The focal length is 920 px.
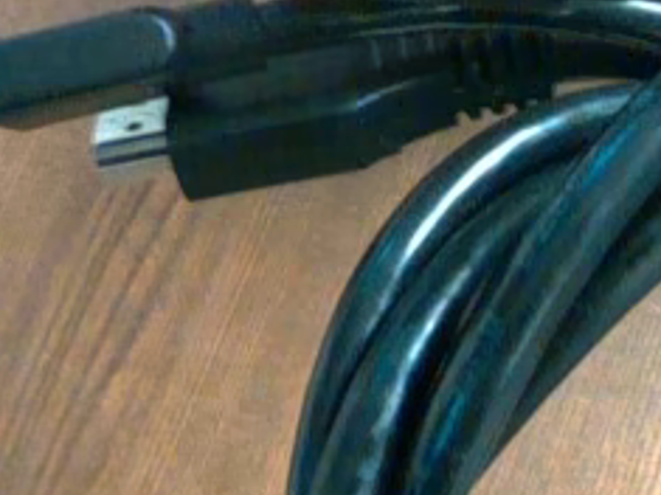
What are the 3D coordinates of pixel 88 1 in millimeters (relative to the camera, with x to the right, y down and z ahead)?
(-92, -94, 354)

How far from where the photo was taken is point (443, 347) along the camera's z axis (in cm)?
8.7

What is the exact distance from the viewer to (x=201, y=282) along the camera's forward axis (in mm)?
314

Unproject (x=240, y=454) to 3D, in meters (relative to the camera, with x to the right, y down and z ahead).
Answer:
(-0.029, 0.067, 0.295)

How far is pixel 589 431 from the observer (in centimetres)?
28.1

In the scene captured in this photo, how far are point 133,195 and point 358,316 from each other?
25.0cm

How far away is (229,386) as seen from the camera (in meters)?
0.302

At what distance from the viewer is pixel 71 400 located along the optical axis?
1.014ft

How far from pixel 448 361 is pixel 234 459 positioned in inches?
8.73

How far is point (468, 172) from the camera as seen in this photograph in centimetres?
9.2

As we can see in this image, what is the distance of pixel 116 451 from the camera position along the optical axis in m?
0.301

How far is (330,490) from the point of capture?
0.082 meters

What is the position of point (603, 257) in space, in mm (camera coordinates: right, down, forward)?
(25, 1, 84)

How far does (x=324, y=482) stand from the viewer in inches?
3.27

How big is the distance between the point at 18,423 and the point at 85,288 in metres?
0.051
